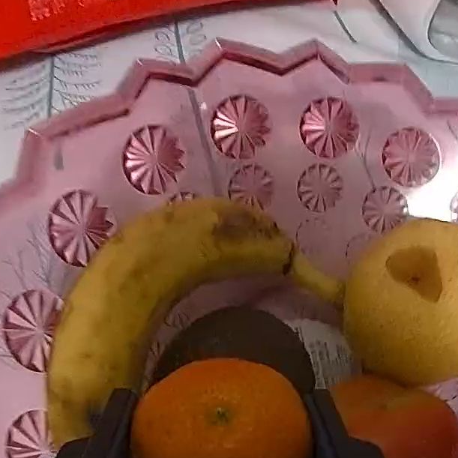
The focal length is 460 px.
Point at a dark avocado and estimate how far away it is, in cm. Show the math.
Location: (231, 337)
Edges: (167, 343), (309, 357)
Span in the image = sqrt((309 - 167)^2 + (357 - 343)^2) = 143 px
Physical span ≈ 5.0 cm
Depth = focal length * physical span / span in the image = 460 * 5.0 / 143 = 16.1 cm
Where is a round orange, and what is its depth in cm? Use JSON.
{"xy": [220, 444], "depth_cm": 9.3}
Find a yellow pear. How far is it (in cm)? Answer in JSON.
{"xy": [426, 303], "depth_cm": 15.6}
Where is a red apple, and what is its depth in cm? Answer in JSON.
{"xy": [396, 438], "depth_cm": 13.6}
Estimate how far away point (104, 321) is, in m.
0.141
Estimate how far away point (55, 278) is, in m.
0.162
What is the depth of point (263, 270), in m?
0.189
